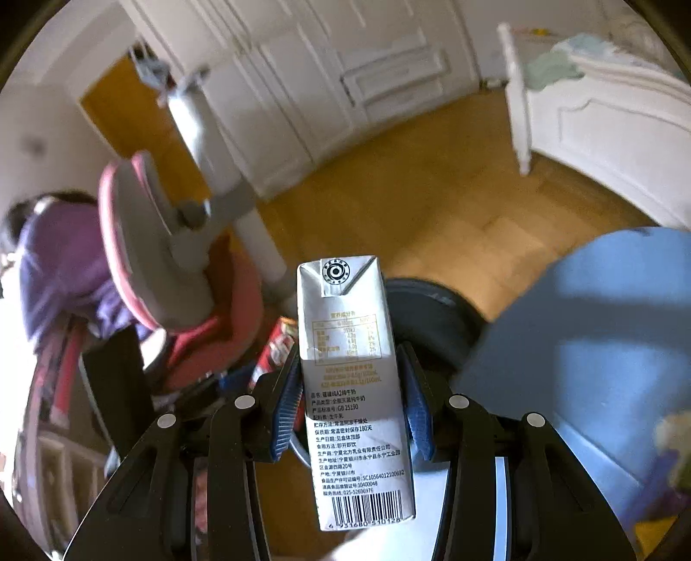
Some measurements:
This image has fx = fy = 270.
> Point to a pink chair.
column 143, row 246
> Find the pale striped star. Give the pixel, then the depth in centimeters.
Not found.
